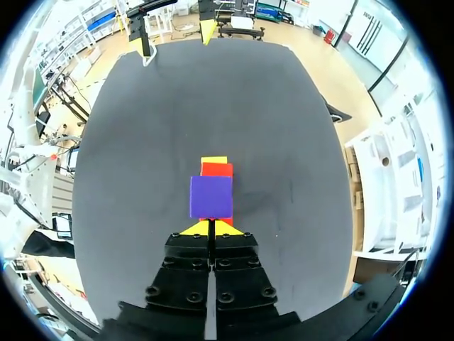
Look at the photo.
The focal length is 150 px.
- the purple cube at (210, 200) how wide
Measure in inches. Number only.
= 1.4
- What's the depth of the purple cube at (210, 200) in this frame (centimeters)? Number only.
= 12.0
